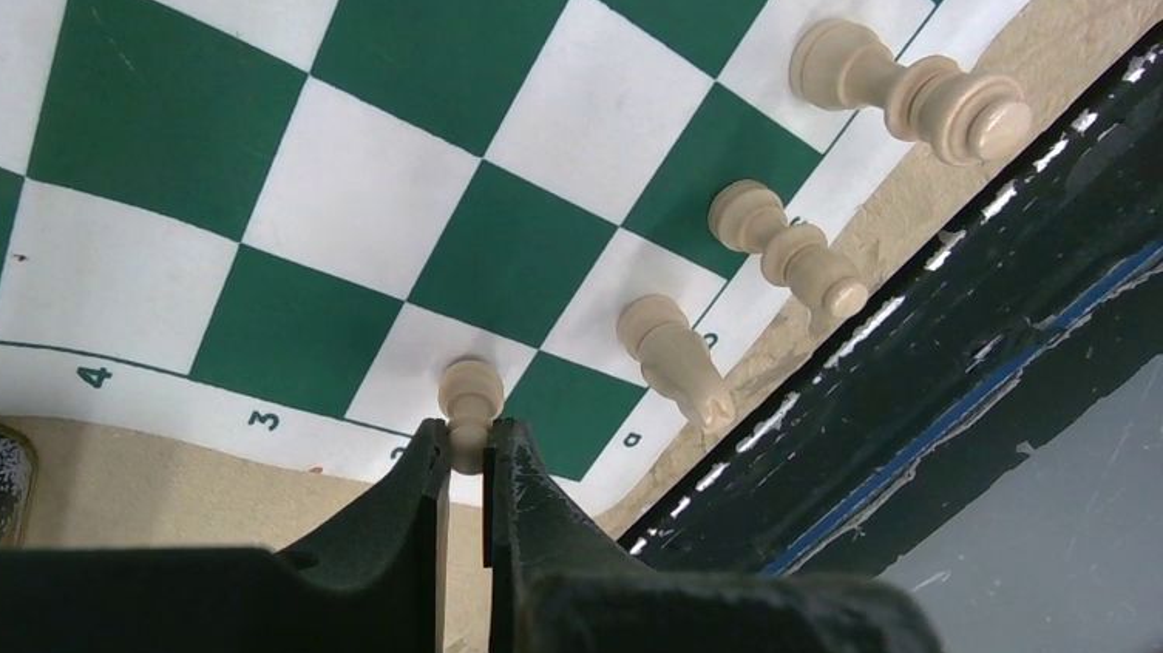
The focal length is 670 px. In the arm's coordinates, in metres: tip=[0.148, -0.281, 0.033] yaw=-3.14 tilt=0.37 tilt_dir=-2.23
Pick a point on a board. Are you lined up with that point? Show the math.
Board: at (260, 176)
Where the gripper would land: (474, 404)
Offset right in the image ≈ -0.039 m
Offset up in the image ≈ 0.056 m
Image right, in the arm's axes = (cos(yaw), sin(yaw)) = (cos(-3.14), sin(-3.14)) = (-1.000, -0.002)
Image up, in the arm's axes = (-sin(yaw), cos(yaw)) = (0.002, -1.000)
Move = offset right · image right + offset up · image up = -0.039 · (-1.000, -0.002) + 0.056 · (0.002, -1.000) = (0.039, -0.056) m
Goal = tip + move = (0.148, -0.281) + (0.039, -0.056) = (0.187, -0.337) m
Length of the move = √(0.039² + (-0.056)²) = 0.068 m
Lined up (within 0.02 m)? 0.068 ≥ 0.02, so no
